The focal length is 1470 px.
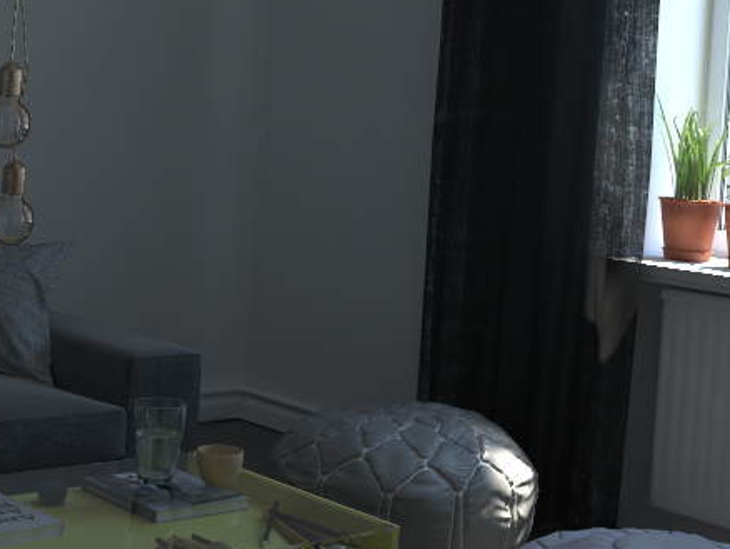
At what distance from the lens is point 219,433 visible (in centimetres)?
513

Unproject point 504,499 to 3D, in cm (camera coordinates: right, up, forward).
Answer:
(33, -53, 361)

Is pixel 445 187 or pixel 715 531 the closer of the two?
pixel 715 531

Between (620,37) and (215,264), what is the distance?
1882 mm

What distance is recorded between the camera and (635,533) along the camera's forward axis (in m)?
2.80

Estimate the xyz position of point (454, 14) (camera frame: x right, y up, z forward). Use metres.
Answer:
(0.27, 0.79, 4.41)

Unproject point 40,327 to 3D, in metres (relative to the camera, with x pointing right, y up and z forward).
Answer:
(-0.85, -0.14, 3.93)

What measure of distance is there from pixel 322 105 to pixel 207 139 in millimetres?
426

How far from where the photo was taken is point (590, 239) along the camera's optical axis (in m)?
4.07

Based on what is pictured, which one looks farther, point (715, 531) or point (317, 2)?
point (317, 2)

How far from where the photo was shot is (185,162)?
5095 millimetres

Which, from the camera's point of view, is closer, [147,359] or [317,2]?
[147,359]

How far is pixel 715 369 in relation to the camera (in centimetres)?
395

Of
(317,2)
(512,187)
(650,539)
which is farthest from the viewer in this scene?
(317,2)

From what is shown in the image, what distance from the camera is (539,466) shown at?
4.17 metres

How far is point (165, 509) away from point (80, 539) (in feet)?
2.06

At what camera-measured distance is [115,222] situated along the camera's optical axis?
4.94 m

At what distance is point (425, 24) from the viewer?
4693mm

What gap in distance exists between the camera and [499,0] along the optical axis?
4.26 metres

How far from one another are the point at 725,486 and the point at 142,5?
2.42m

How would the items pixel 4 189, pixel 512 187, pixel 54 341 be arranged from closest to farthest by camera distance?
pixel 4 189
pixel 54 341
pixel 512 187

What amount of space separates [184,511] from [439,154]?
7024mm

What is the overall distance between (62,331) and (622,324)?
1.49 metres
